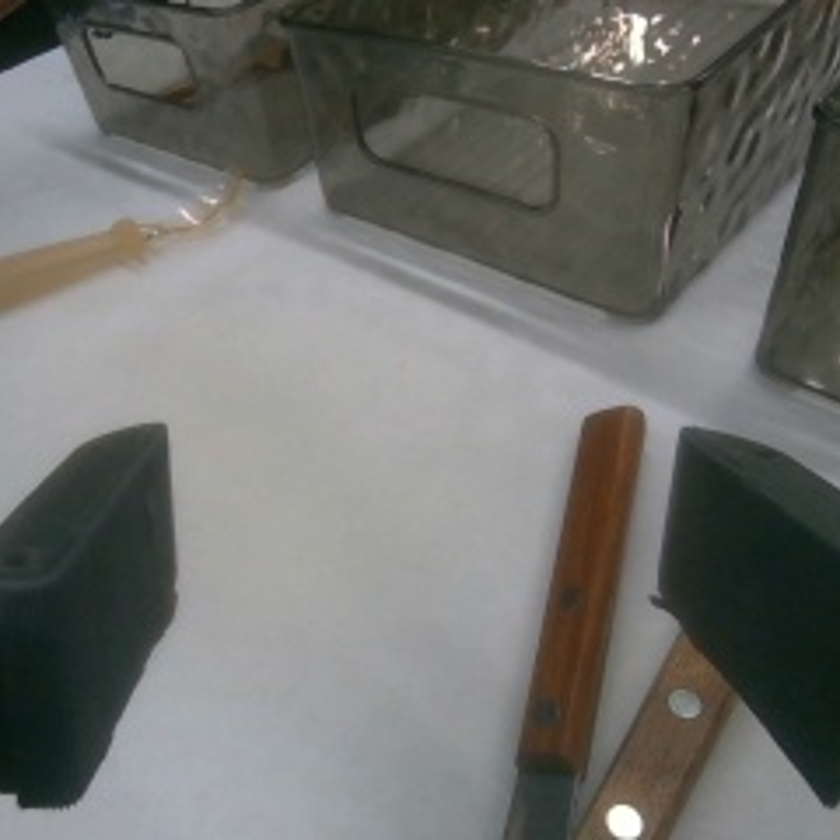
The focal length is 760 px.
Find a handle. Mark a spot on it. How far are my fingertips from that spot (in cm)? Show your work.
Where the fingertips would meet: pixel (409, 464), depth ≈ 11.2 cm
Handle: pixel (603, 477), depth ≈ 18.8 cm
Forward = object depth - fingertip depth = 18.8 - 11.2 = 7.6 cm
Right of the fingertips ≈ 5.4 cm
Down from the fingertips ≈ 0.8 cm
Distance = √(forward² + right² + down²) = √(7.6² + 5.4² + 0.8²) = 9.4 cm
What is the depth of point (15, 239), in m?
0.349
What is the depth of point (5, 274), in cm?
30.9
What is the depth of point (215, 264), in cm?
30.7
